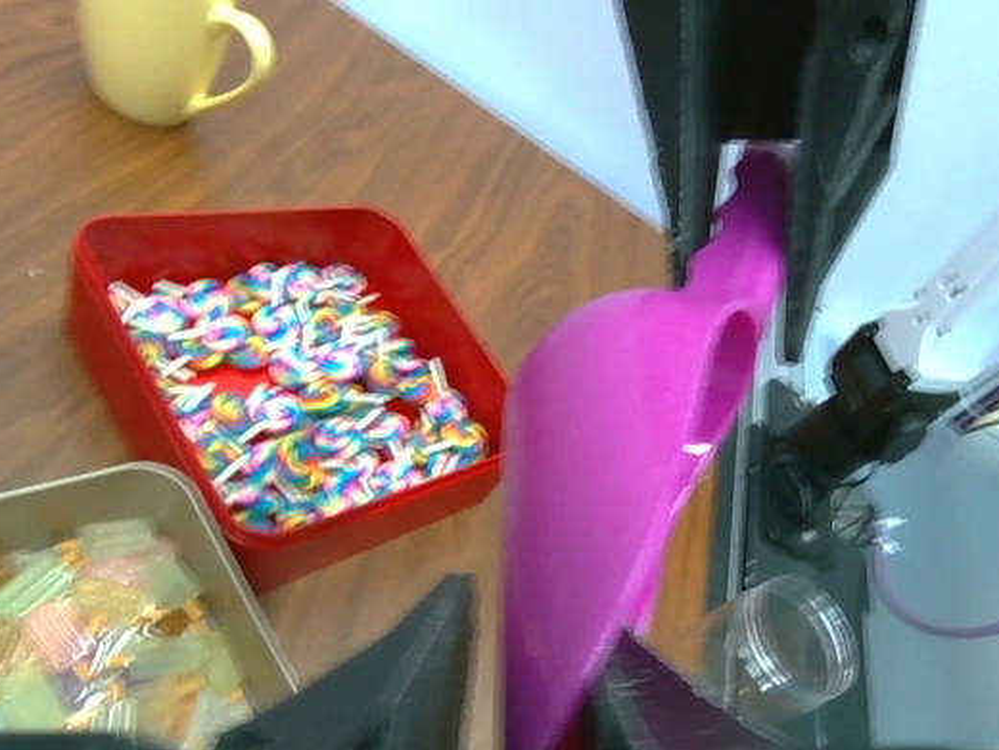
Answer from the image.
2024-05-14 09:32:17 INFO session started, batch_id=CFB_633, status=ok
- Please report the distance between the fingertips and the metal tin at pixel (71, 635).
- ~23.8 cm
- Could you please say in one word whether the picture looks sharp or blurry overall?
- Blurry
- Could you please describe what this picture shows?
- A gripper holds a shiny magenta scoop-like object near a wooden surface with containers of small colourful items and a yellow mug, with robotic equipment in the background.
- What's the remaining forward stroke to the red tray at pixel (292, 384)?
- ~23.0 cm
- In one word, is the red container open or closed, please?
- Open
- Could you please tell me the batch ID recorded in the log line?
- The batch ID is CFB_633.
